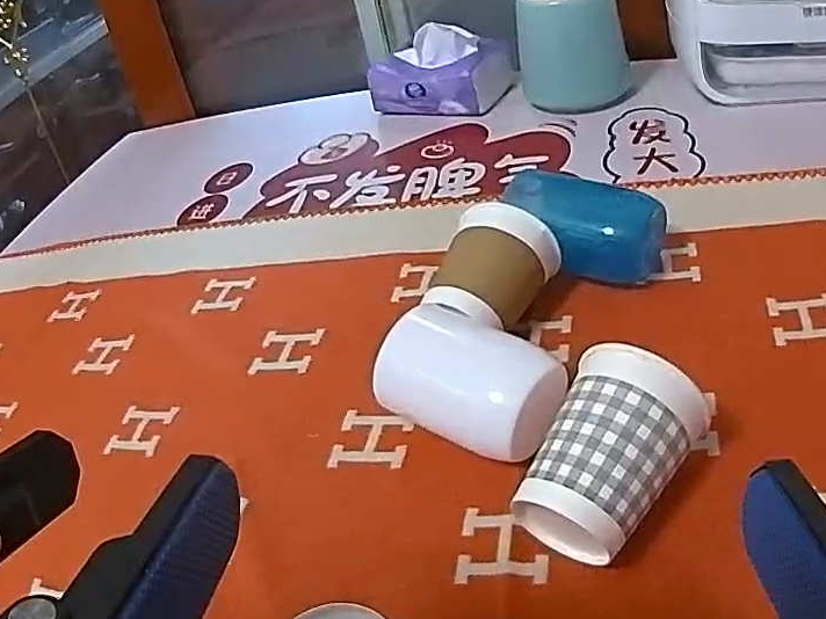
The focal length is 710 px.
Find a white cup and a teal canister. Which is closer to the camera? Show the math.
White cup: at (465, 374), depth ≈ 37.5 cm
Teal canister: at (572, 44), depth ≈ 68.9 cm
Compare the depths: 37.5 < 68.9
Closer to the camera: white cup
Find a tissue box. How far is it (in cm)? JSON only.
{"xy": [443, 73], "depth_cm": 75.5}
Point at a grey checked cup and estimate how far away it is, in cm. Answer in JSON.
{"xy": [609, 450], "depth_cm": 30.9}
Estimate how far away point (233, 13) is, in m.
0.893
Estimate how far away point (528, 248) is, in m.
0.455
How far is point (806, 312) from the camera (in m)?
0.437
